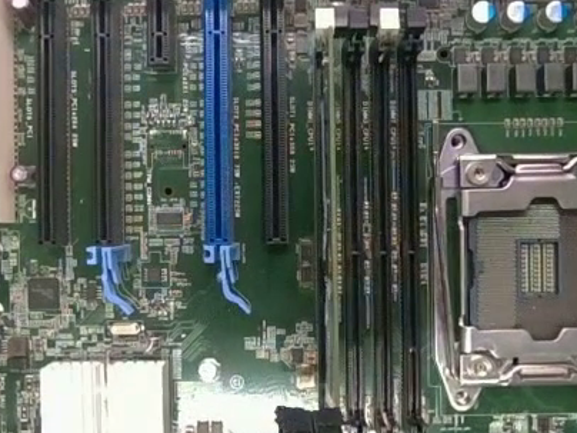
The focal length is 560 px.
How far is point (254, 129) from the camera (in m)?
0.208
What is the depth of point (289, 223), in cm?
20.7
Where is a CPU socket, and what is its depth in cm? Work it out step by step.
Location: (543, 282)
Edges: (544, 155), (547, 384)
Size in the image = sqrt((547 - 544)^2 + (384 - 155)^2) = 229 px
Actual size ≈ 8.2 cm
Depth = focal length * actual size / size in the image = 560 * 8.2 / 229 = 20.1 cm
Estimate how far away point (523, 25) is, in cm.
20.7
